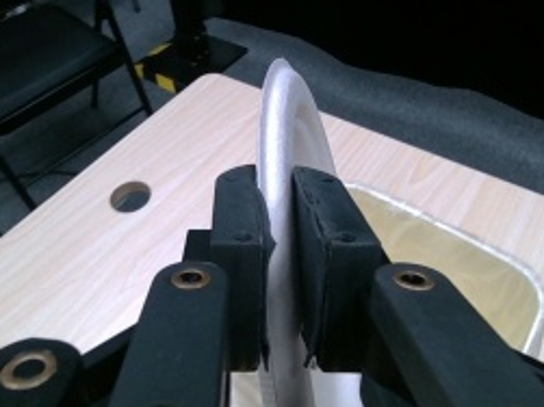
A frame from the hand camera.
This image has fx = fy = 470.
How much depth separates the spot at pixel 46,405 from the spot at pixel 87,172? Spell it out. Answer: Fifty-three centimetres.
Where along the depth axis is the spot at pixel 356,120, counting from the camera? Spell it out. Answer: One hundred fifty-four centimetres.
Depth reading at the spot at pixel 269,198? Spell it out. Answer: Ten centimetres.
